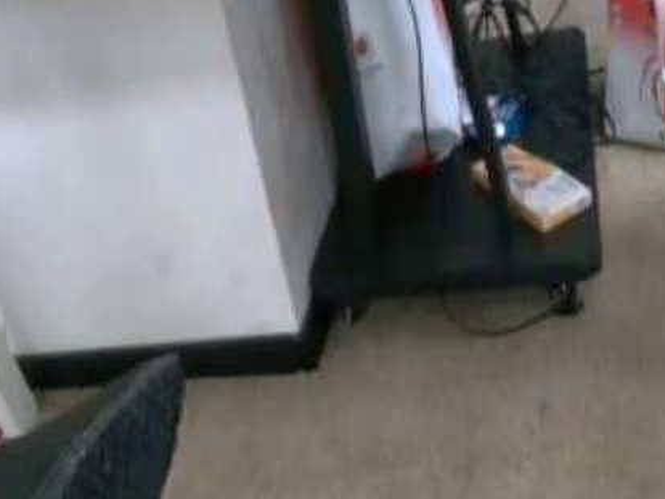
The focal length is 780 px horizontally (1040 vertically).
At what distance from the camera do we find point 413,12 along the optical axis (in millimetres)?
1140

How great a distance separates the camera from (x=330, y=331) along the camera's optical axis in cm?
118.5

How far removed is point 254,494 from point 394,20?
0.534 metres

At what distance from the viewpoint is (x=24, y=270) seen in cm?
116.5

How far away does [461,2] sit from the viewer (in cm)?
102.9

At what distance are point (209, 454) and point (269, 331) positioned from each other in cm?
15.5

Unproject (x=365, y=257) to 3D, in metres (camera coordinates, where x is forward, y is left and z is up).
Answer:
(1.162, -0.052, -0.011)

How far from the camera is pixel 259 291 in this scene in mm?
1098

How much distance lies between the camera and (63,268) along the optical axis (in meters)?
1.151

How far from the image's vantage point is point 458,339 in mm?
1103

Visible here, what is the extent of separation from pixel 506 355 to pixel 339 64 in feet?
1.220

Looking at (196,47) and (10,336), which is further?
(10,336)

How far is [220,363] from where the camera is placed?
1160 mm

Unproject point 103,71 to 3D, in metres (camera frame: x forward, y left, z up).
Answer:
(1.007, 0.273, 0.159)

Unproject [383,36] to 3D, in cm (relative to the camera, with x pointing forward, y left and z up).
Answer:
(113.5, -7.6, 22.6)

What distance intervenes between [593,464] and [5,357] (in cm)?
82.9

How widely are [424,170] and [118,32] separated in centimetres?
51.6

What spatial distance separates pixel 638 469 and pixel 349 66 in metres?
0.541

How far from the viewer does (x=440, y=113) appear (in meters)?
1.183

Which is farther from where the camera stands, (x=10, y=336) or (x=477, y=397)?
(x=10, y=336)
